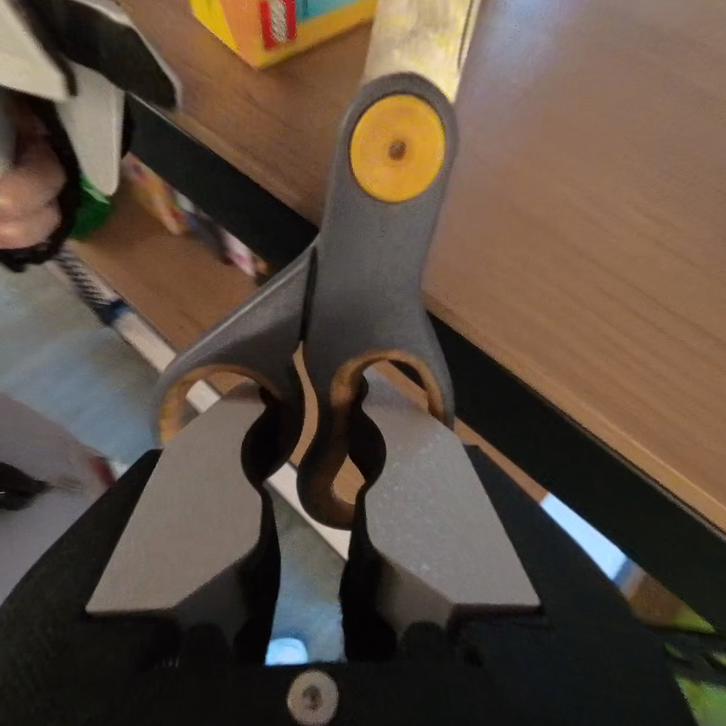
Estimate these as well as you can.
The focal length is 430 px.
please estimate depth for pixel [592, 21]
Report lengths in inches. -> 11.0 in.
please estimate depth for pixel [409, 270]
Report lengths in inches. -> 3.6 in.
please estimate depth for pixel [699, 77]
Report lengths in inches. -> 10.3 in.
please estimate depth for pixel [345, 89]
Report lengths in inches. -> 9.1 in.
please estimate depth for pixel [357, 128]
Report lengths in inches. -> 3.1 in.
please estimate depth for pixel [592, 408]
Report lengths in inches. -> 6.2 in.
